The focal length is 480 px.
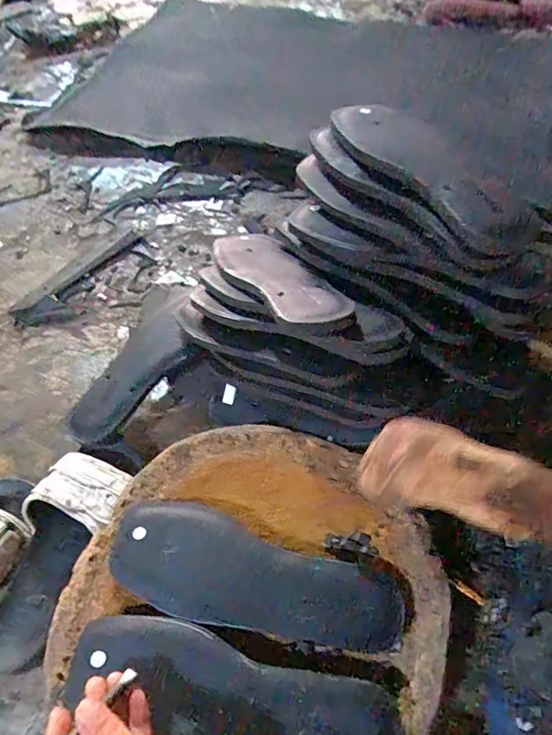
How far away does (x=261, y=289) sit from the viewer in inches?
19.64

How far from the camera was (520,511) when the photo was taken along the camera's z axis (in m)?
0.320

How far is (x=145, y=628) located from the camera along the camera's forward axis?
0.388 metres

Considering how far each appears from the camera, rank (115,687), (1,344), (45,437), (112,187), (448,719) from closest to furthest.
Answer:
(115,687) < (448,719) < (45,437) < (1,344) < (112,187)

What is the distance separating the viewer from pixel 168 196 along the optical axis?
0.892m

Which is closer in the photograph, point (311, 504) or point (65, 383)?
point (311, 504)

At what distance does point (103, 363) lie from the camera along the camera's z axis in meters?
0.694

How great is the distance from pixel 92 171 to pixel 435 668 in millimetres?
965

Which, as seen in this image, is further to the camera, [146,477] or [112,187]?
[112,187]

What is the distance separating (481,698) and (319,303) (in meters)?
0.400

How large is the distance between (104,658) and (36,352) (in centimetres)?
46.3

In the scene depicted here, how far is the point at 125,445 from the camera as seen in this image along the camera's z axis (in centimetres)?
61.4

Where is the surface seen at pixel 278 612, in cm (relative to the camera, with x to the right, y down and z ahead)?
(0.2, 21.9, 41.6)

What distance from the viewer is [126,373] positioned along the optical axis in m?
0.662

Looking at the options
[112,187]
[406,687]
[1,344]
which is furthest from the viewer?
[112,187]

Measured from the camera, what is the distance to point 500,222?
33.79 inches

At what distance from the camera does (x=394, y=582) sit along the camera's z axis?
43.2 centimetres

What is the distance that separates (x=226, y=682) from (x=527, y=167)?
32.35 inches

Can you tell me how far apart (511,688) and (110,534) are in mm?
405

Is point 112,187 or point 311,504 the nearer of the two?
point 311,504

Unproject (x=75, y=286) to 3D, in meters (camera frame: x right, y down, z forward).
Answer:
(-0.328, -0.131, 0.790)

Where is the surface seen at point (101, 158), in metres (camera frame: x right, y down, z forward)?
(-0.339, -0.402, 0.953)

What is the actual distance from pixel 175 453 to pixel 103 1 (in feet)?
4.325
